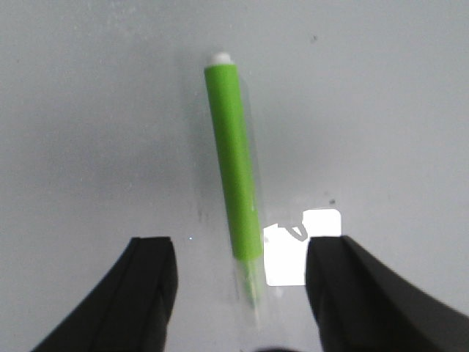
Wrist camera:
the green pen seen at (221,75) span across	16 millimetres
